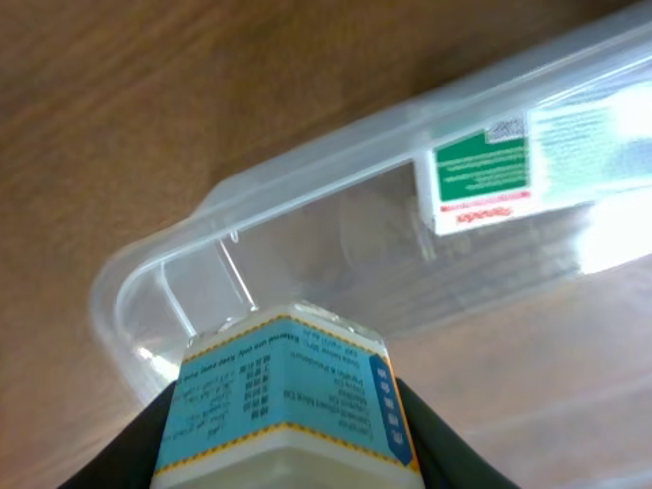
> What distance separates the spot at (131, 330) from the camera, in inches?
Around 9.0 in
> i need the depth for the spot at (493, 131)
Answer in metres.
Around 0.165 m
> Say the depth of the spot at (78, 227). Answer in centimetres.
Around 20.7 cm
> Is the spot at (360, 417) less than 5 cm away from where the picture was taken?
No
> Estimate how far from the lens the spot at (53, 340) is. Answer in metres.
Around 0.229 m
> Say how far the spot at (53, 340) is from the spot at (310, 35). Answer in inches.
Around 8.0 in
